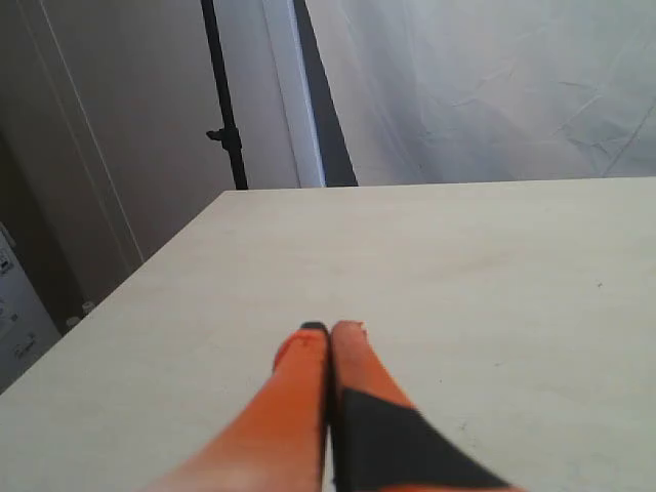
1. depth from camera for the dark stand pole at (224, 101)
92 cm
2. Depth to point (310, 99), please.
94 cm
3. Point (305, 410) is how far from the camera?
8 cm
